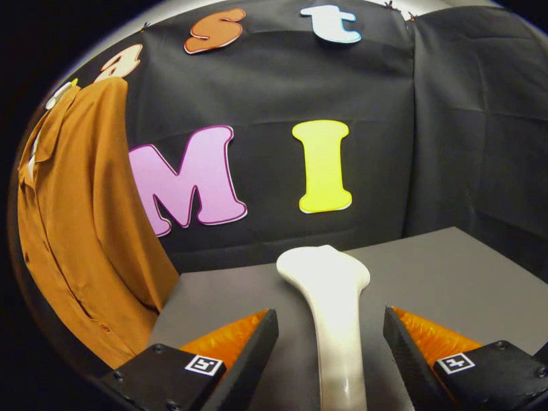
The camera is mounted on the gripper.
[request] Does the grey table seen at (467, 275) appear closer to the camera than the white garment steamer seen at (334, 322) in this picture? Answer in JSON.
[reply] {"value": false}
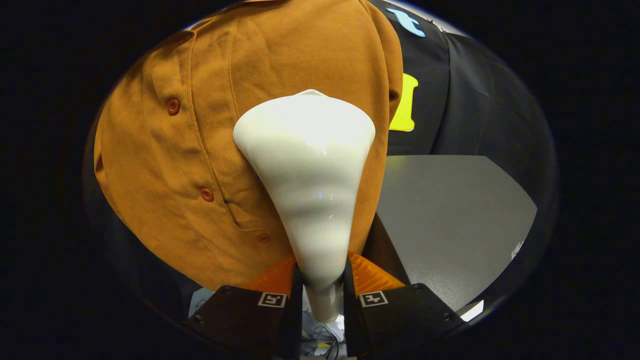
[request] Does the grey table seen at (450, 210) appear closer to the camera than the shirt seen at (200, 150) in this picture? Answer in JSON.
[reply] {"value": false}
